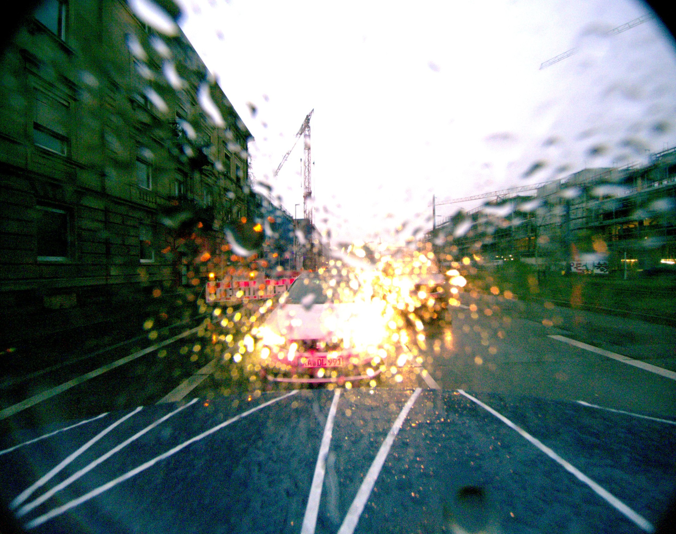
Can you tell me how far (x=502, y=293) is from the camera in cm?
1162

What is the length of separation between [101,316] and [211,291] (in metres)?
3.38

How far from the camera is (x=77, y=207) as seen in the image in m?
8.54

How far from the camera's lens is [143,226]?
456 inches

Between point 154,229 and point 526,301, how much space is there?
17.1 m

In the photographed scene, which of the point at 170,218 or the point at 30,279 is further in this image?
the point at 170,218

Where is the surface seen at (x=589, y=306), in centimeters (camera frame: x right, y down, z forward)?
(840, 123, 798)

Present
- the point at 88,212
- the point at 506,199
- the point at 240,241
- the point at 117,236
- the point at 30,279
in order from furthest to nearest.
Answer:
the point at 506,199 > the point at 240,241 > the point at 117,236 > the point at 88,212 > the point at 30,279

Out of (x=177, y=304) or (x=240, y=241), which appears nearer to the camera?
(x=177, y=304)

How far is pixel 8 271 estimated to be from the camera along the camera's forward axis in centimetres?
677

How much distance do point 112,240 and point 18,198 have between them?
9.49 ft

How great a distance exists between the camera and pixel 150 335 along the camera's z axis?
247 inches

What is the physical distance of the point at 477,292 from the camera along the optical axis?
12.1m

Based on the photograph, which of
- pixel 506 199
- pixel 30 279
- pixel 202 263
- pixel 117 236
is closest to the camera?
pixel 30 279

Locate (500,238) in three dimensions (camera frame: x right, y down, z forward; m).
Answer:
(47.59, -9.24, 69.90)

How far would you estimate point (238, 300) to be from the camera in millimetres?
10698

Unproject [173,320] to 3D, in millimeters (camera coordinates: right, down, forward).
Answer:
(-5453, 1672, 7780)

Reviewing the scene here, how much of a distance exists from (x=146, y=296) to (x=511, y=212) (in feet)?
261

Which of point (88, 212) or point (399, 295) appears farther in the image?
point (88, 212)

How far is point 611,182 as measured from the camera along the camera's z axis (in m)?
40.9

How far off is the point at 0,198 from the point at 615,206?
70391mm

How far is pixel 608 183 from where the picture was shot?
4144cm

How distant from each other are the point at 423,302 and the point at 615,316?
4.74 meters
